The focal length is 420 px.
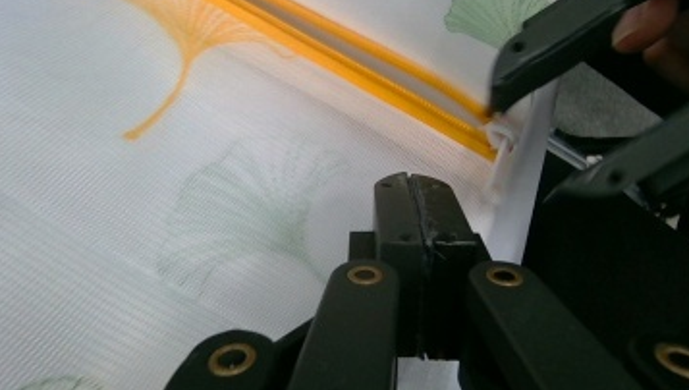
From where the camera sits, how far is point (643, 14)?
110 millimetres

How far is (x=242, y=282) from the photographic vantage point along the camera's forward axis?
0.306 feet

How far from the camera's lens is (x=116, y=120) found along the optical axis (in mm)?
100

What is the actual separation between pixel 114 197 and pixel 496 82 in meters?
0.099

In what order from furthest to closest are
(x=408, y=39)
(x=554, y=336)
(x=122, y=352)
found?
(x=408, y=39), (x=122, y=352), (x=554, y=336)

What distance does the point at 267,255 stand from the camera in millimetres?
97

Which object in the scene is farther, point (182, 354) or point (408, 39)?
point (408, 39)

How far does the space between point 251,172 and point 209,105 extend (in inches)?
0.84

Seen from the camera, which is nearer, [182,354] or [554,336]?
[554,336]

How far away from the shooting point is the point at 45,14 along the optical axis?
0.106 metres

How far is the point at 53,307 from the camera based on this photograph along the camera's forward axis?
81 mm

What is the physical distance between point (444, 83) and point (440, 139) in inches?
0.88

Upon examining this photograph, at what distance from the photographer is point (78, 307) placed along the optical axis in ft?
0.270

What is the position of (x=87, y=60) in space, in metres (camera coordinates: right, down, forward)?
(-0.062, -0.032, 0.105)

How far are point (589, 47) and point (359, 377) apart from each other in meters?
0.117

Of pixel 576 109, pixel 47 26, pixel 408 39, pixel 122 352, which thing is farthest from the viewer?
pixel 576 109

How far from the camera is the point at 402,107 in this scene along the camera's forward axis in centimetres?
12.7

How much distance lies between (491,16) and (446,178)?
0.259ft

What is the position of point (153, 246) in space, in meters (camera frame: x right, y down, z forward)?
(-0.041, 0.011, 0.091)

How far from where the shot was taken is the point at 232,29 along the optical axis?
121 mm

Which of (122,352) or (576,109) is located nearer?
(122,352)

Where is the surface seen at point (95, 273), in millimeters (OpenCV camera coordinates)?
(-50, 16, 86)
